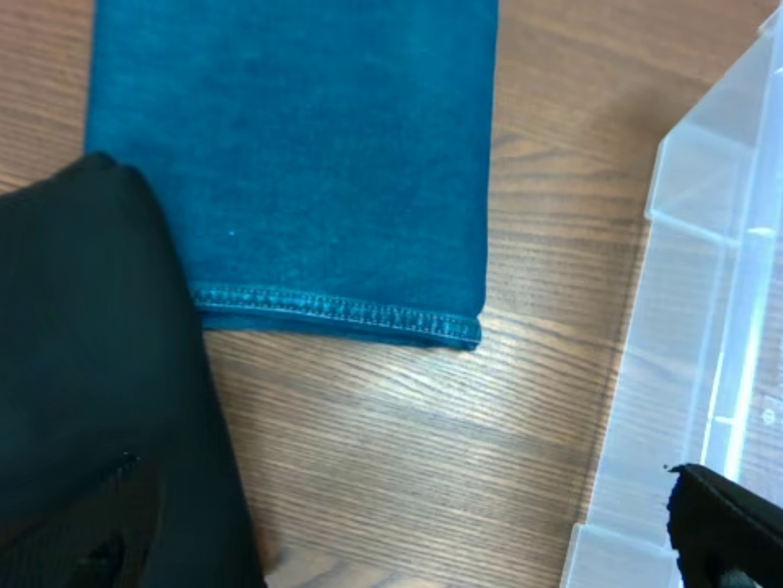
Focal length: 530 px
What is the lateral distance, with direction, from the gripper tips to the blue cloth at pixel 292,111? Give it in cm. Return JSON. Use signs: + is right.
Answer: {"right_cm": -6.4}
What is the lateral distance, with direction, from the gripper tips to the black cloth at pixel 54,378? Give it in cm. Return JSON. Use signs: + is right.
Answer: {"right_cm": -16.1}
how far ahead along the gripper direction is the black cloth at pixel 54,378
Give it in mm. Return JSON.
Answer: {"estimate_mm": 124}
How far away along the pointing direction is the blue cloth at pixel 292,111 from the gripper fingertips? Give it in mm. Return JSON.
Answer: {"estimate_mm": 227}
